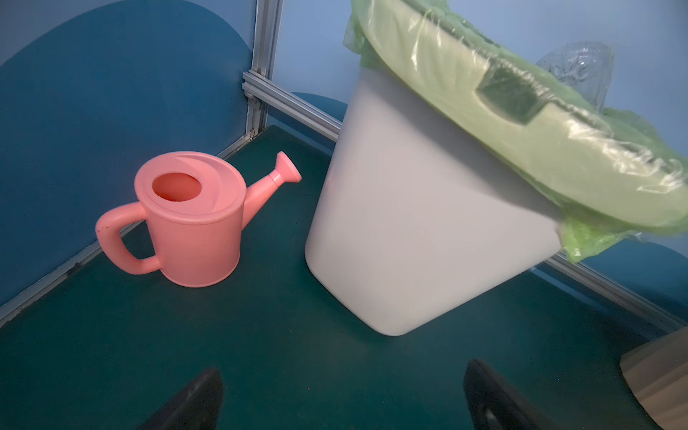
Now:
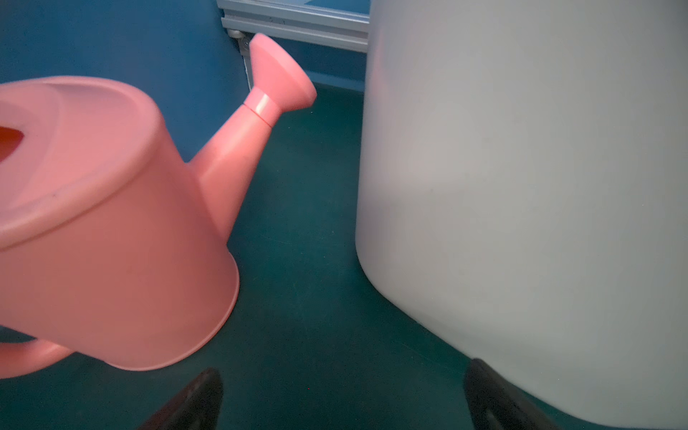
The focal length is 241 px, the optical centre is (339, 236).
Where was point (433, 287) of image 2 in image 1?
[333, 268]
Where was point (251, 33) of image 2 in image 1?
[258, 99]
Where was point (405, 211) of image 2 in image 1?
[326, 237]
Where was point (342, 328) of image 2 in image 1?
[290, 286]
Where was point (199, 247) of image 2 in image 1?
[239, 232]
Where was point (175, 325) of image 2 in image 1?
[219, 264]
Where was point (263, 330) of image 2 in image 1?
[251, 279]
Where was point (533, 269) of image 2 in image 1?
[358, 262]
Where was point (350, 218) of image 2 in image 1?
[303, 233]
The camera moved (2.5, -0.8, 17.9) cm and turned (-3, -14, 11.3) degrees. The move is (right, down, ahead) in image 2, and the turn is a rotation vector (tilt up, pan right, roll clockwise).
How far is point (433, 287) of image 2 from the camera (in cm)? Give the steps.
In image 1: (333, 268)
Lens distortion: small
Corrected for the turn = (333, 268) rotated by (3, 14, -11.3) degrees = (398, 251)
Shift in y = 251 − 287 = -36 px
Pixels from centre = 251 − 236 = 15 px
Depth = (focal length × move down − pixels from centre × move ahead) / shift = (241 × (-0.8) − 15 × 17.9) / (-36) = (-192.8 − 268.5) / (-36) = -461.3 / (-36) = 12.8 cm
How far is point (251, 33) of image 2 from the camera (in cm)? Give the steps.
In image 1: (258, 99)
Lens distortion: small, but non-square pixels can throw off triangulation
Estimated depth ≈ 32.5 cm
